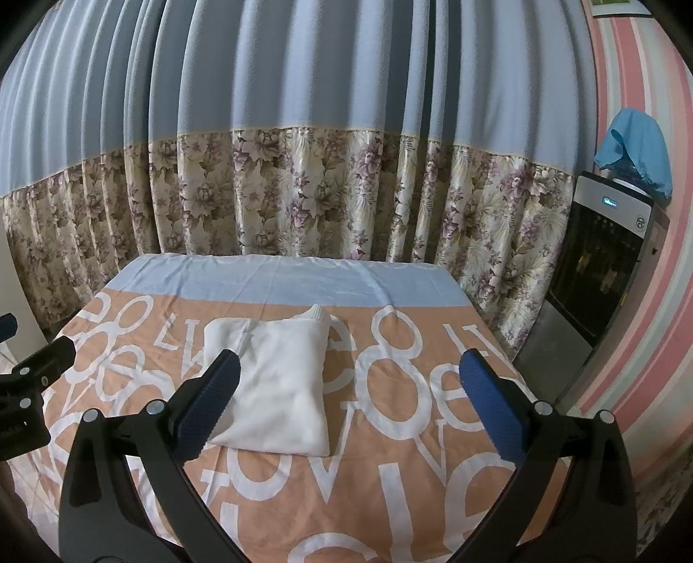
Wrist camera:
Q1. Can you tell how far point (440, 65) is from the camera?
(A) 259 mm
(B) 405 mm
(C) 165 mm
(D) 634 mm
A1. D

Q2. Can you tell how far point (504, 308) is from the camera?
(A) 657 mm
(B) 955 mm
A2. B

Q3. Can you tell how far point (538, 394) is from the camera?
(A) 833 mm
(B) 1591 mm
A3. A

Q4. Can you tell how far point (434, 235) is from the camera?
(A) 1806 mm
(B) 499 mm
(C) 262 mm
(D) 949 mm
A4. D

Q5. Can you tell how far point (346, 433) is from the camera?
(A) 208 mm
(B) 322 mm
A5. B

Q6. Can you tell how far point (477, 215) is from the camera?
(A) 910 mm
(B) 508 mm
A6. A

